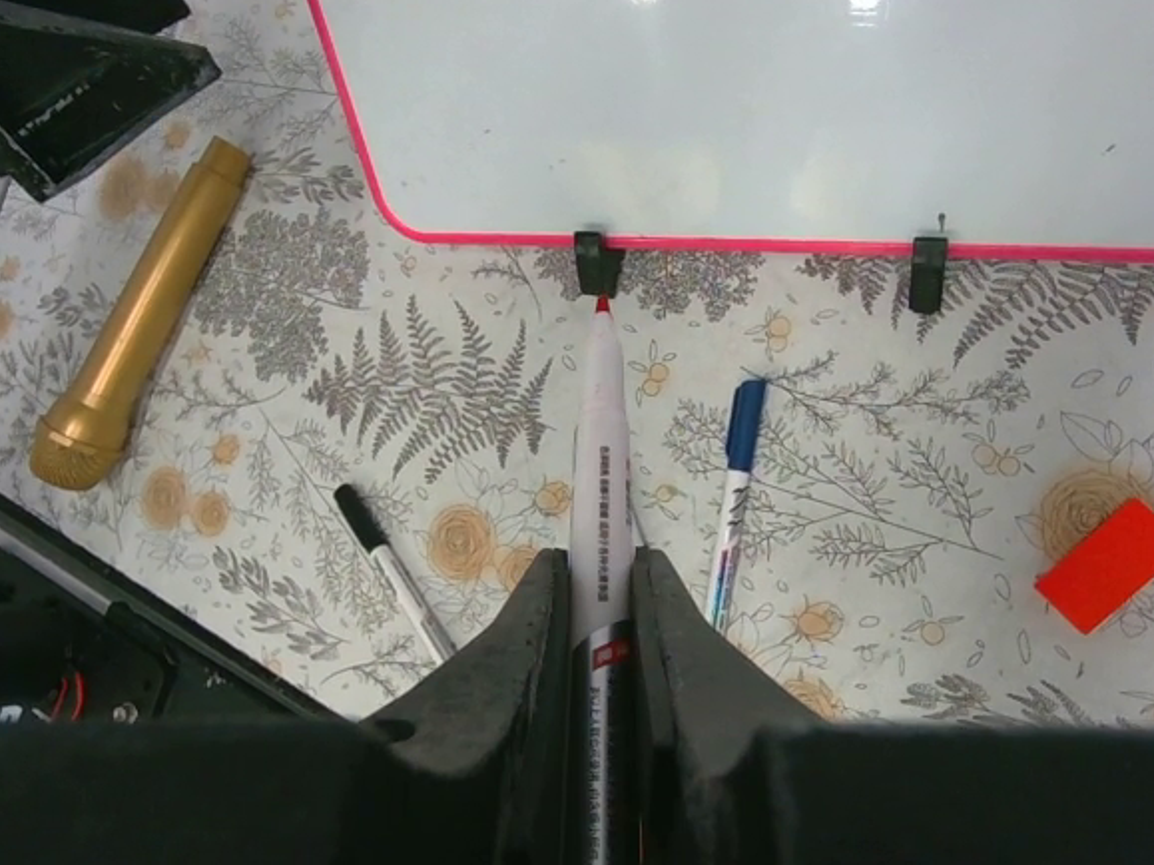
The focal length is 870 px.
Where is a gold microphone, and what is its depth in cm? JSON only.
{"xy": [84, 425], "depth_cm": 51.4}
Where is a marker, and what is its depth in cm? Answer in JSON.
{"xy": [371, 539], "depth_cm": 46.0}
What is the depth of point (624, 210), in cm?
39.5
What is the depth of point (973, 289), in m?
0.368
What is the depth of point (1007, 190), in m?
0.325
